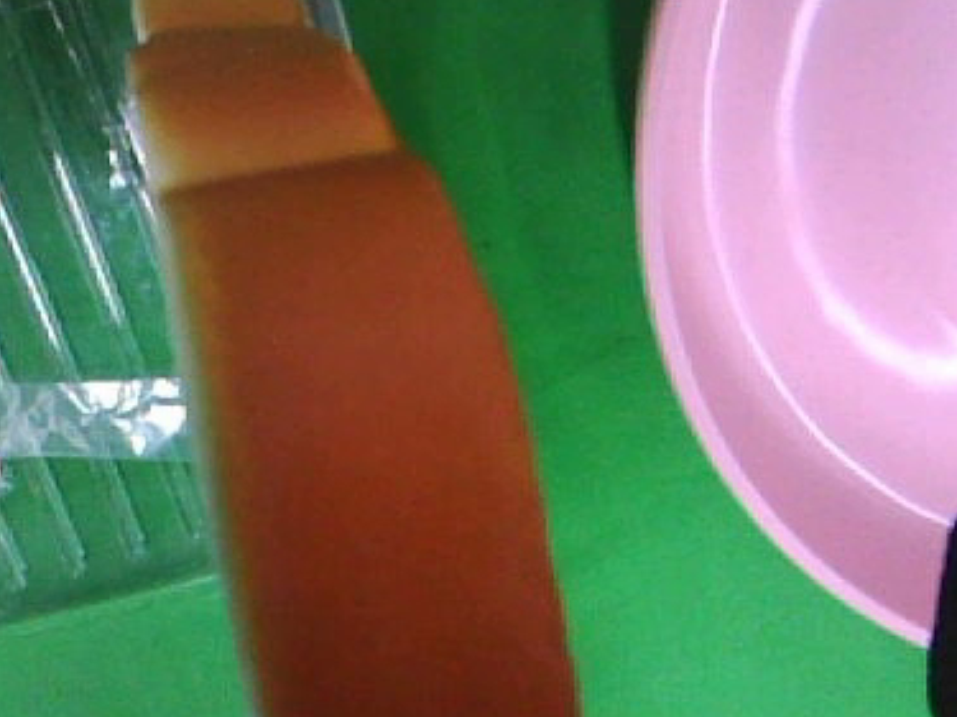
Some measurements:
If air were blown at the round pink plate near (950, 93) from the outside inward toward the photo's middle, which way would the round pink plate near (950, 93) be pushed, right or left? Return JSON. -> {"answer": "left"}
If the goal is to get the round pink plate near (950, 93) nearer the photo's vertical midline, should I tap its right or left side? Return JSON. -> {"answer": "right"}
